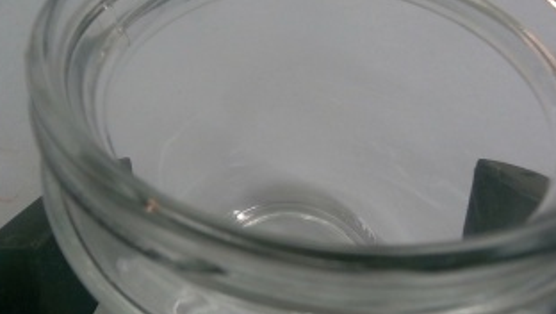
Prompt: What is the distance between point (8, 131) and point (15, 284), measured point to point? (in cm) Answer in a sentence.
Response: The actual distance between point (8, 131) and point (15, 284) is close to 13.6 centimeters.

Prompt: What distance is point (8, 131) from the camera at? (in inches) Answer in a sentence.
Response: The estimated depth of point (8, 131) from the camera is 6.5 inches.

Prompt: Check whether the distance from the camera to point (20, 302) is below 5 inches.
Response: yes

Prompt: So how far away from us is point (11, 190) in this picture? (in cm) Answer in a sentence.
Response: From where the picture was taken, point (11, 190) is about 14.9 centimeters away.

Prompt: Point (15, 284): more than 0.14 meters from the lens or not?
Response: no

